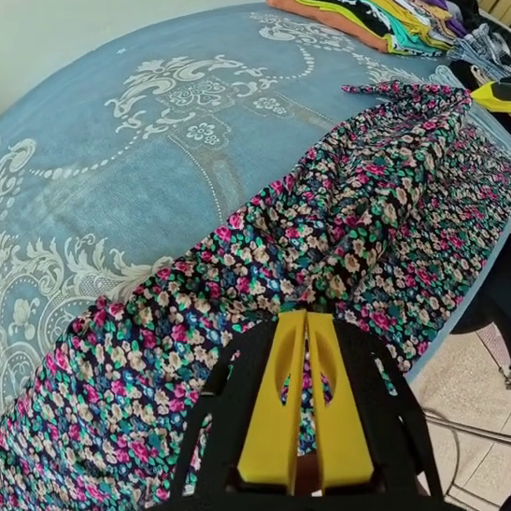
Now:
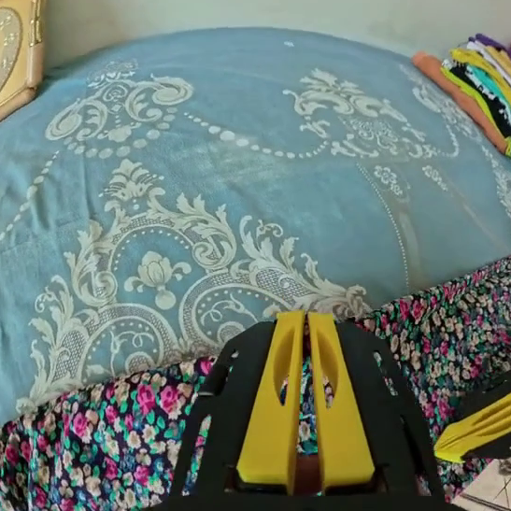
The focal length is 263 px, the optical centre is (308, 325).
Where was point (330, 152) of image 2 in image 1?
[142, 139]
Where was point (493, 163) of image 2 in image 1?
[370, 65]
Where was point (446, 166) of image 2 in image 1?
[289, 89]
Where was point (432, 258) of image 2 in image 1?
[256, 192]
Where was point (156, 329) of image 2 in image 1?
[29, 356]
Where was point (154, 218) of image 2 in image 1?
[16, 271]
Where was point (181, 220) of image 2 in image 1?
[30, 264]
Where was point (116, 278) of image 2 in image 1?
[4, 328]
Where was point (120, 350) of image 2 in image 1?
[15, 380]
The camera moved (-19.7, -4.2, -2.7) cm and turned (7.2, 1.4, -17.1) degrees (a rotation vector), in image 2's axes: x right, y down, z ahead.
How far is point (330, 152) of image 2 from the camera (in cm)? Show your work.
Same point in image 1: (142, 139)
Lens distortion: too large to triangulate
Estimated depth: about 33.8 cm
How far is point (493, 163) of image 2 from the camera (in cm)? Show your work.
Same point in image 1: (370, 65)
Lens distortion: too large to triangulate
Estimated depth: about 50.3 cm
